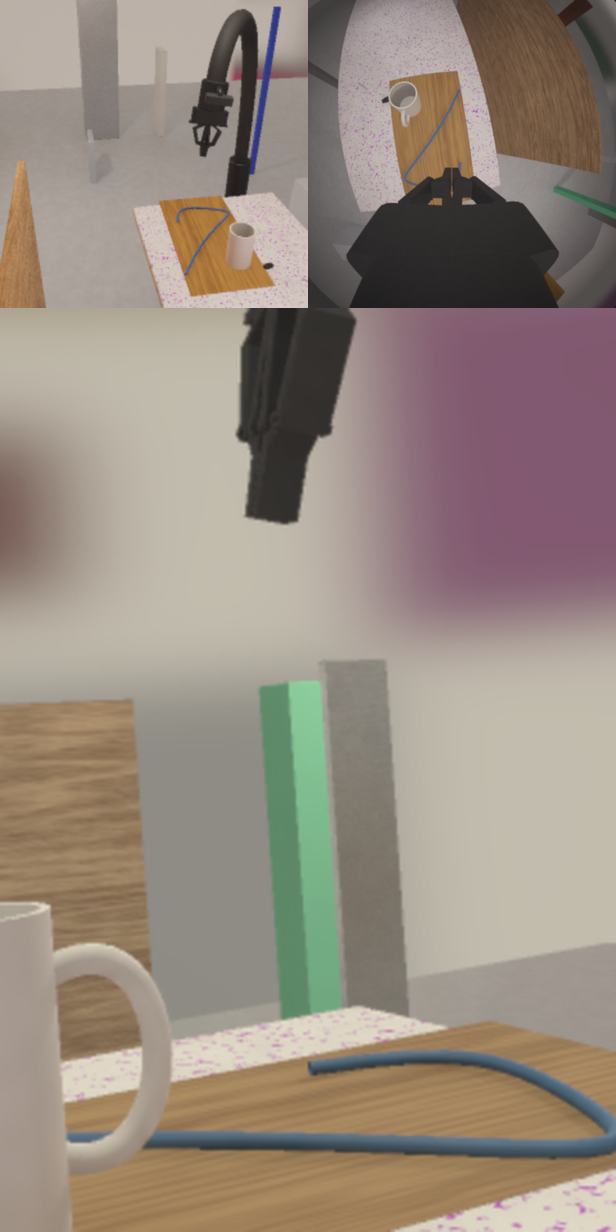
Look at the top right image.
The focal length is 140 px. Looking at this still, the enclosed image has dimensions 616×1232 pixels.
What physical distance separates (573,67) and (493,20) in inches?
26.32

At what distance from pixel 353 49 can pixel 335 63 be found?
1.549m

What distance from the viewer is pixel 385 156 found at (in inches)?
14.99

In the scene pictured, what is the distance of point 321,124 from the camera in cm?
101.7

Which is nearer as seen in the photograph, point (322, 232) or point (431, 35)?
point (431, 35)

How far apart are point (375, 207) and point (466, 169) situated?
33.8cm

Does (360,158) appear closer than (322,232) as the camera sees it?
Yes

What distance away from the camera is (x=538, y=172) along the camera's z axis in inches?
62.06

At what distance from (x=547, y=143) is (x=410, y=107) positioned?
1.997ft

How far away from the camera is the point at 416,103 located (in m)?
0.313

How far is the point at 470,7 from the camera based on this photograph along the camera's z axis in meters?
0.754

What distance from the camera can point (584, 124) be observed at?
1.162 ft

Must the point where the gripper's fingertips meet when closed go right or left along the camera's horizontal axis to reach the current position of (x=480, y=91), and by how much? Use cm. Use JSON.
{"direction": "right", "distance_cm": 7.5}

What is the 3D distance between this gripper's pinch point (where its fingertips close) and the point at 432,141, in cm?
25.5

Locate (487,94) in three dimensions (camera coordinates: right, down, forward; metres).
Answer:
(0.226, -0.502, 1.098)

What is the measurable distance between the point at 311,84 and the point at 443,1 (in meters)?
2.050

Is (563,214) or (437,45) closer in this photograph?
(437,45)

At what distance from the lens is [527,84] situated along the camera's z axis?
60.5 cm

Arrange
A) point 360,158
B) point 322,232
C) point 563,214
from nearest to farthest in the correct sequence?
point 360,158 → point 322,232 → point 563,214

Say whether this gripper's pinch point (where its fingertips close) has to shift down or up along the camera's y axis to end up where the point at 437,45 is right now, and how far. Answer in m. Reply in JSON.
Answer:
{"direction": "up", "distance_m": 0.405}

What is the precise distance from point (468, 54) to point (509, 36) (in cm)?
44.4

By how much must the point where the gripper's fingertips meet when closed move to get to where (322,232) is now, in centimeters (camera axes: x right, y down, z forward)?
(-204.6, 117.5, 89.5)

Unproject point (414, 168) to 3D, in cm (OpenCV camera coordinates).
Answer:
(-14.2, 4.4, 40.1)

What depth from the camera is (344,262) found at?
1.154 m

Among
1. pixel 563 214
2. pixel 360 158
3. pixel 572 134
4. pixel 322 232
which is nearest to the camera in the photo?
pixel 360 158

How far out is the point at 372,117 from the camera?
362mm

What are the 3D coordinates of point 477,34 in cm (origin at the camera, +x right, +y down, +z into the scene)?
(15.7, -102.0, 87.7)
